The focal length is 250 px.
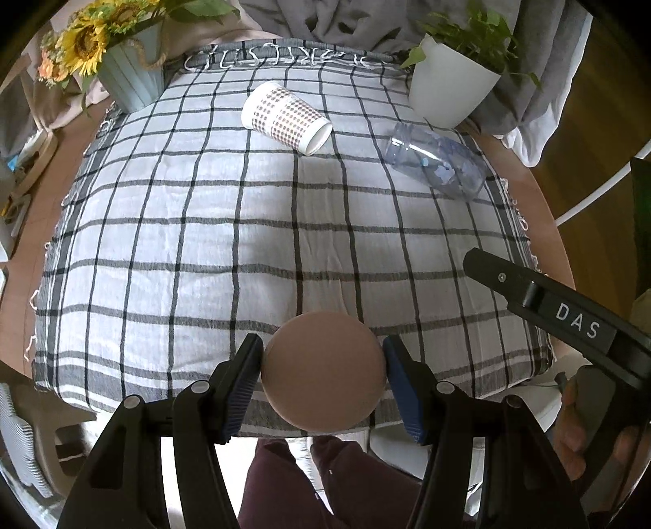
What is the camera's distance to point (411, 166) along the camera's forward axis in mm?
258

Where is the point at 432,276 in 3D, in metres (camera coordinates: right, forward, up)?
(0.116, 0.247, -0.001)

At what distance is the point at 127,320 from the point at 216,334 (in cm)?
9.9

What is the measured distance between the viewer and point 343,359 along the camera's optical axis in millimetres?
99

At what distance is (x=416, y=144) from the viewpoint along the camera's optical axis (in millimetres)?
238

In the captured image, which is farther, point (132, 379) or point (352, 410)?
point (132, 379)

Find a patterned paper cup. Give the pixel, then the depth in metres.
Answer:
(285, 118), 0.233 metres

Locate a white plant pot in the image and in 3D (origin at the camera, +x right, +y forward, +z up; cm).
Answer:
(448, 86), at (19.6, 26.7, 29.6)

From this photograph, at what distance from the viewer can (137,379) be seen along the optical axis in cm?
17.2

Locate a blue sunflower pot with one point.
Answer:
[130, 77]

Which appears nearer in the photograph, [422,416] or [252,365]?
[422,416]

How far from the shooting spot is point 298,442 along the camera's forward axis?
30.35 inches

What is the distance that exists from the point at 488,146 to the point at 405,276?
1.270ft

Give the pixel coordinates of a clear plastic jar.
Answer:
[438,165]

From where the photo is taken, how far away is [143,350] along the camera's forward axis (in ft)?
0.600

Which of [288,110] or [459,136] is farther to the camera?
[459,136]

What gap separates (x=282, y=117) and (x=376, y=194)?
0.140 m

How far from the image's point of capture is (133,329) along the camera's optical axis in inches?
7.35

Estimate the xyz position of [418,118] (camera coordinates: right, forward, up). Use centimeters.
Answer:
(16.6, 34.8, 27.4)

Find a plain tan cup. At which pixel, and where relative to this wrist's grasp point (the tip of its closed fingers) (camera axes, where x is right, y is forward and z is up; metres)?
(324,370), offset (0.001, -0.034, -0.004)

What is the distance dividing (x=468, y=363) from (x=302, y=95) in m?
0.438

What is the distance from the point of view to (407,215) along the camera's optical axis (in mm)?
269

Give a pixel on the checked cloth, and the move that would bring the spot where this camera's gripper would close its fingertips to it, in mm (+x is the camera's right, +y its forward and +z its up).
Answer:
(204,228), offset (-119, 99, 83)
